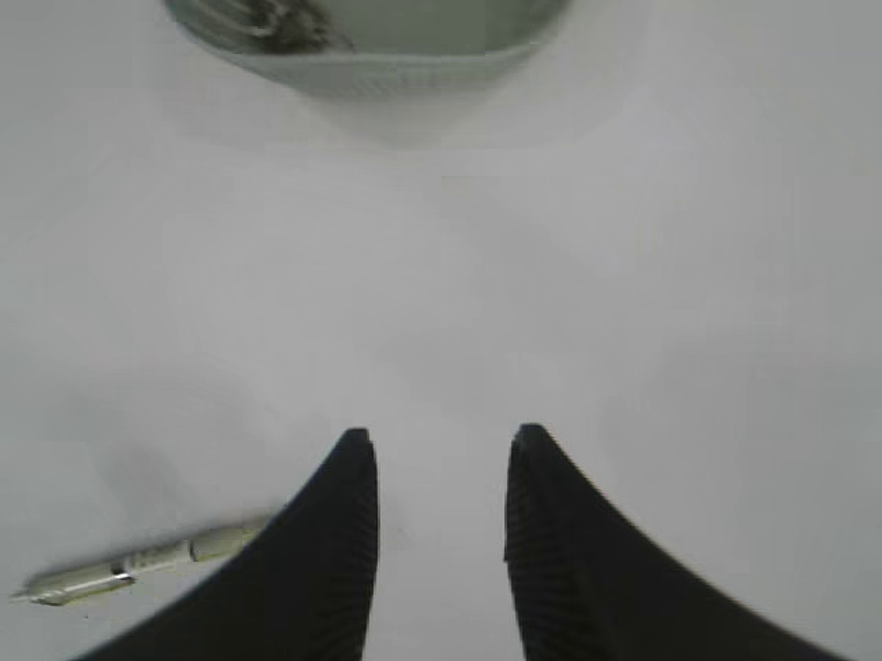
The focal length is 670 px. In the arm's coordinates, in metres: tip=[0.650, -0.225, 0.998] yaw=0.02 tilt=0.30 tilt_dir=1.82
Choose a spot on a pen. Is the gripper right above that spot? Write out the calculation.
Pen: pixel (57, 588)
Going straight down, the gripper lands at: (458, 301)
Offset right in the image ≈ -0.193 m
Offset up in the image ≈ -0.136 m
Image right, in the arm's axes = (cos(yaw), sin(yaw)) = (cos(0.02), sin(0.02)) = (1.000, 0.020)
Image up, in the arm's axes = (-sin(yaw), cos(yaw)) = (-0.020, 1.000)
Move = offset right · image right + offset up · image up = -0.193 · (1.000, 0.020) + (-0.136) · (-0.020, 1.000) = (-0.190, -0.140) m
New position = tip + move = (0.650, -0.225) + (-0.190, -0.140) = (0.460, -0.365) m
Length of the move = √((-0.190)² + (-0.140)²) = 0.236 m
Lined up (within 0.02 m)? 0.236 ≥ 0.02, so no
